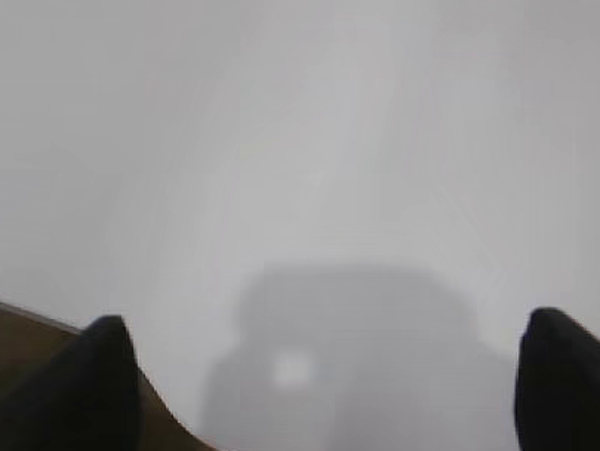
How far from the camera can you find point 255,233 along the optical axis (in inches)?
11.36

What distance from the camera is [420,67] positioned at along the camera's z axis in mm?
314

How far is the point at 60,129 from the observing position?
1.027 feet

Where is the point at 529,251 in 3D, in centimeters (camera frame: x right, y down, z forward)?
(8.9, 1.0, 27.8)

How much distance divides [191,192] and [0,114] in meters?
0.09

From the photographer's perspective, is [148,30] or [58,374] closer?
[58,374]

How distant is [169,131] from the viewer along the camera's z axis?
0.31m

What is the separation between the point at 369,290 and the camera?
27.6cm

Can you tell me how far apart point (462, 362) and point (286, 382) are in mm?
65

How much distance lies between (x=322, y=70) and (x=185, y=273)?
4.20 inches

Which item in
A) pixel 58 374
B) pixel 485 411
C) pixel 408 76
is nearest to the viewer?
pixel 58 374

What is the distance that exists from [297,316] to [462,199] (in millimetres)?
81

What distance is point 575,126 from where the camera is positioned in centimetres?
29.7

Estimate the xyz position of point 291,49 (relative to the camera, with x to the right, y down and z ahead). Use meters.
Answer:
(-0.004, -0.078, 0.322)

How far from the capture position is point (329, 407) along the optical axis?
0.855 ft

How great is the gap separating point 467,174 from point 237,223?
9.5 cm

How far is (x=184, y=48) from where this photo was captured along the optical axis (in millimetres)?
325

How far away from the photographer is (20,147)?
31.1 centimetres

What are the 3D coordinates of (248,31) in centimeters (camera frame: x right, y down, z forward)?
(-2.3, -8.7, 32.7)

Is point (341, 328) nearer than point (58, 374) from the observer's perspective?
No

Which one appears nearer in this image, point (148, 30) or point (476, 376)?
point (476, 376)

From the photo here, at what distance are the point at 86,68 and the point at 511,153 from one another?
0.19 meters

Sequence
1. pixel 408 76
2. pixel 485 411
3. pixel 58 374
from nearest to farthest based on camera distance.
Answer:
pixel 58 374 → pixel 485 411 → pixel 408 76
